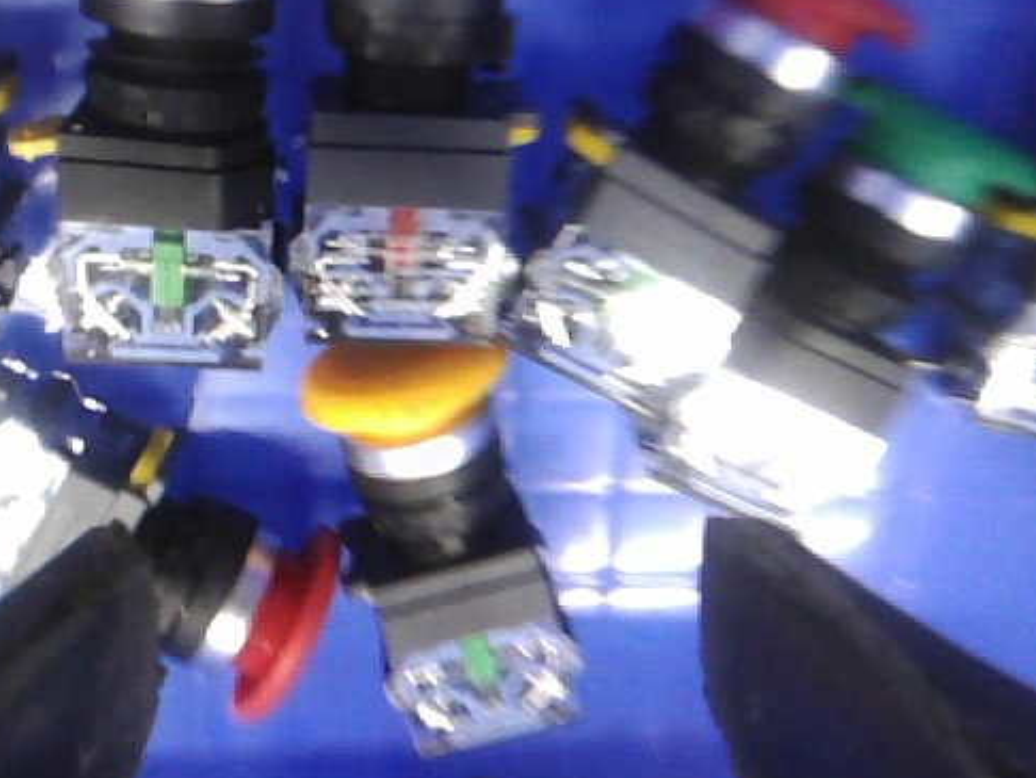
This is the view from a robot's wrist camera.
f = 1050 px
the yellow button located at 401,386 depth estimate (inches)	7
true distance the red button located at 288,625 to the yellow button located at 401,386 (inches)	2
